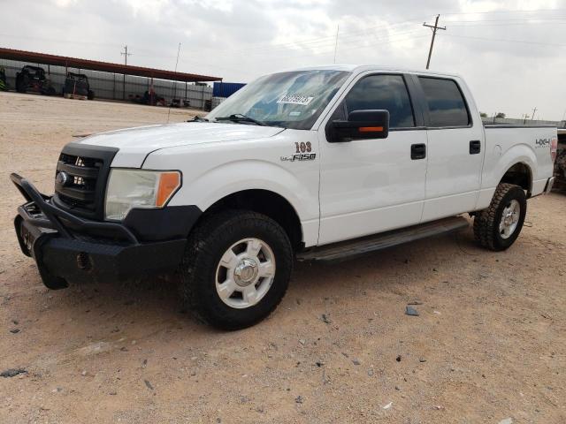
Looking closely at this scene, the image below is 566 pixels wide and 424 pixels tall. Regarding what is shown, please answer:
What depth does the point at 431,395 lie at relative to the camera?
263cm

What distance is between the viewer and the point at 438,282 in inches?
173

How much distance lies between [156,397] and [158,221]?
959 millimetres

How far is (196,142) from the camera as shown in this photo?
297 cm

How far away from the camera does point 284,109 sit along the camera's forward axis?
3.64m

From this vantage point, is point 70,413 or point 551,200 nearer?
point 70,413

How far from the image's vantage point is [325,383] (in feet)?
8.86

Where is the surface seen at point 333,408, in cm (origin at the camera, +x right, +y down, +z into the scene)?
(27, 104, 248)

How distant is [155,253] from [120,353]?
28.0 inches

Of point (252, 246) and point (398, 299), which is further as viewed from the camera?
point (398, 299)

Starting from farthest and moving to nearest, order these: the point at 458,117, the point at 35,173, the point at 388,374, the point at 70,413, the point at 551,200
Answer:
the point at 551,200 > the point at 35,173 > the point at 458,117 > the point at 388,374 > the point at 70,413

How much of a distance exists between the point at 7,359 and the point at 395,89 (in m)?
3.52

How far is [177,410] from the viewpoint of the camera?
95.0 inches

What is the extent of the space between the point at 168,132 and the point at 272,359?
167cm

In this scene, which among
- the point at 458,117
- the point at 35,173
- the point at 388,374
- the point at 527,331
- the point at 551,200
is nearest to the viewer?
the point at 388,374

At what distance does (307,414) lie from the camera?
2428 millimetres

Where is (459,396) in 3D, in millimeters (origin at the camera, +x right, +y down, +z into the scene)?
(985, 1029, 2631)

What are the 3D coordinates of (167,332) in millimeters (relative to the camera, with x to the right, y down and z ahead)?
(-780, 815, 3184)

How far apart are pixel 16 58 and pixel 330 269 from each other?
38.7 meters

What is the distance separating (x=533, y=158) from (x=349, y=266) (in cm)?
270

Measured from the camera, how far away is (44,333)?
3100 mm

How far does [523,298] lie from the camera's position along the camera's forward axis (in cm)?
411

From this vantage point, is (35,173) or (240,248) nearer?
(240,248)
